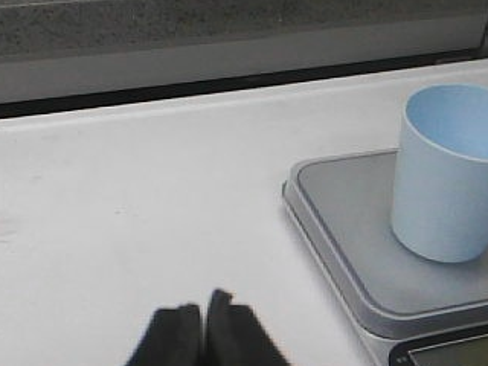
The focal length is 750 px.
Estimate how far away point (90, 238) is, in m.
0.492
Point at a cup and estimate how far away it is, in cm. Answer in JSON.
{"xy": [438, 215], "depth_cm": 40.9}
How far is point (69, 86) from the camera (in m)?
0.608
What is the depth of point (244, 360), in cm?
9.9
